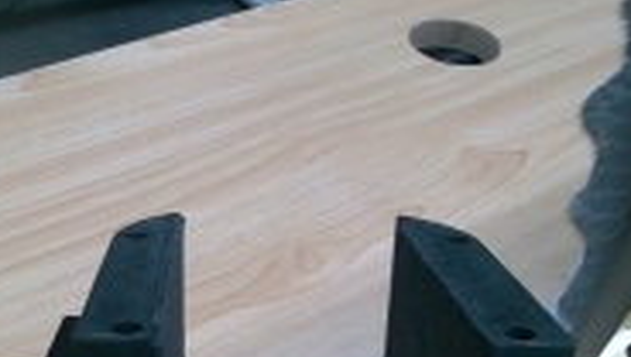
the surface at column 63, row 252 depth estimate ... 27.5 cm
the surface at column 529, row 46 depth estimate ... 43.3 cm
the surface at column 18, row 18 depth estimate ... 164.5 cm
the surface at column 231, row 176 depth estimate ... 32.1 cm
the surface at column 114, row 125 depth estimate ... 34.0 cm
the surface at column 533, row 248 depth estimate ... 30.7 cm
